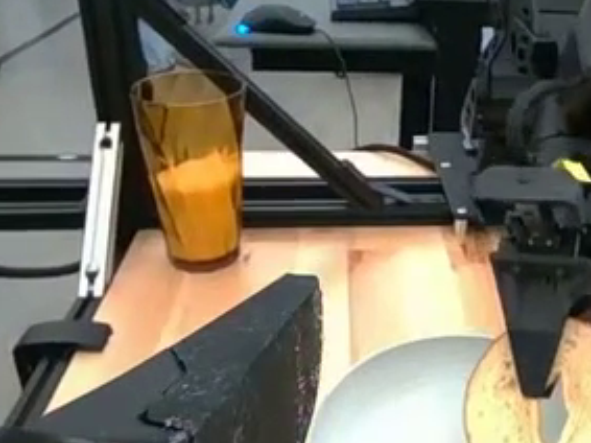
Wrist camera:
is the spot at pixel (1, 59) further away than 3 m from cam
Yes.

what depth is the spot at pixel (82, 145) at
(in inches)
119.5 in.

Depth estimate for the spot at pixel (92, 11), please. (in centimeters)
57.7 cm.

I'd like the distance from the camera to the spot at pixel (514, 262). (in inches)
14.4 in.

